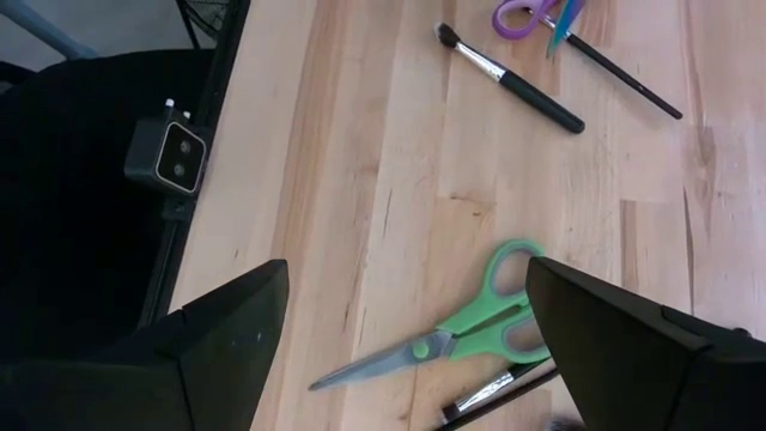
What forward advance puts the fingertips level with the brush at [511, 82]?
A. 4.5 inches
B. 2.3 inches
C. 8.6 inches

C. 8.6 inches

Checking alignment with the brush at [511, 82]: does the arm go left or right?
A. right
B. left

A. right

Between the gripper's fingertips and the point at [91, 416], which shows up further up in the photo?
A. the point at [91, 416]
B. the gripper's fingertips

B. the gripper's fingertips

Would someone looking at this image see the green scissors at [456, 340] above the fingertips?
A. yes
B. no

B. no

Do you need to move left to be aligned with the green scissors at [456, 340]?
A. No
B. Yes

A. No

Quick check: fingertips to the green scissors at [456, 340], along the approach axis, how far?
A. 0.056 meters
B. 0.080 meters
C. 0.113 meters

C. 0.113 meters

